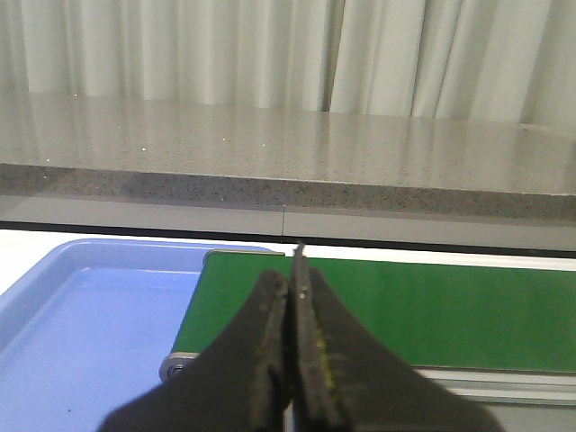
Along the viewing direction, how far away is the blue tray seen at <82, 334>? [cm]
41.2 centimetres
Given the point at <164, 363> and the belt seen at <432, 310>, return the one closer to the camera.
The point at <164, 363>
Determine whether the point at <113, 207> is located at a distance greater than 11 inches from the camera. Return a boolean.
True
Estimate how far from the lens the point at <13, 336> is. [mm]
397 millimetres
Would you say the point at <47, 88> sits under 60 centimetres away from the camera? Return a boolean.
False
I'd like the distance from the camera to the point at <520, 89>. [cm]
116.8 centimetres
